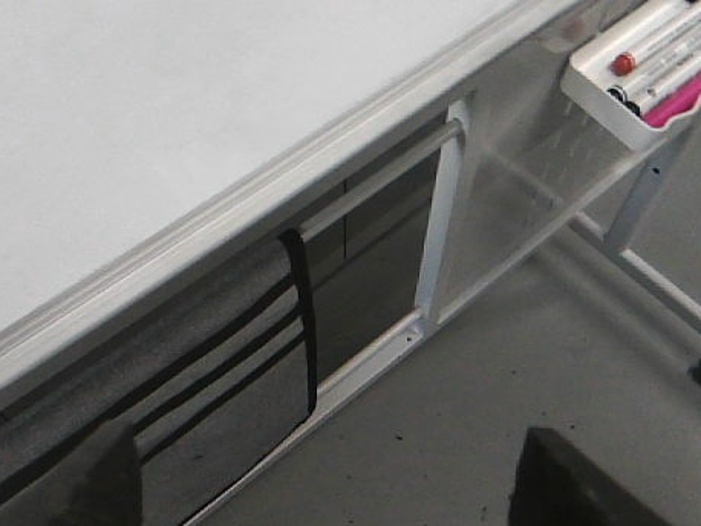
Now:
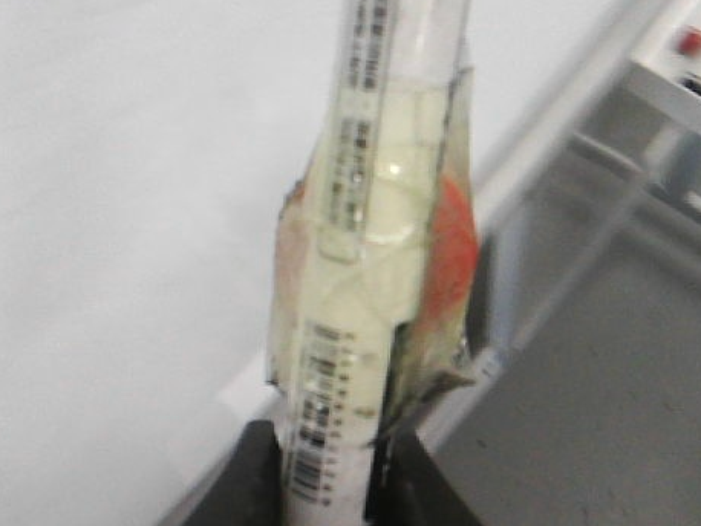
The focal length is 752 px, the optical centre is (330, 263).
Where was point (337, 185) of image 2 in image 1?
moved
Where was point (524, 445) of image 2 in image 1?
[438, 441]
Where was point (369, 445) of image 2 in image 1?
moved
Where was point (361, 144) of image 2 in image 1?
out of view
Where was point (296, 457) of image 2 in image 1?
moved
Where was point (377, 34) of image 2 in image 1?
out of view
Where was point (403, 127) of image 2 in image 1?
out of view
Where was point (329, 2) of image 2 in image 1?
out of view
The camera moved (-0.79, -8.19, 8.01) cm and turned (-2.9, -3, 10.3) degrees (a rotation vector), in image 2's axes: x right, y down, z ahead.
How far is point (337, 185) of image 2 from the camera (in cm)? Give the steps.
Same point in image 1: it moved, so can't triangulate
Depth ≈ 8.7 cm
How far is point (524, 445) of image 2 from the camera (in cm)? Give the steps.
Same point in image 1: (438, 441)
Lens distortion: small
With the camera's turn undone = (438, 441) rotated by (2.9, 3, -10.3) degrees = (504, 377)
Parallax in y = 377 - 445 = -68 px
Pixels from centre = 377 - 263 = 114 px
Depth = (focal length × move down - pixels from centre × move ahead) / parallax = (752 × (-8.19) - 114 × 8.01) / (-68) = (-6158.88 - 913.14) / (-68) = -7072.02 / (-68) = 104.0 cm
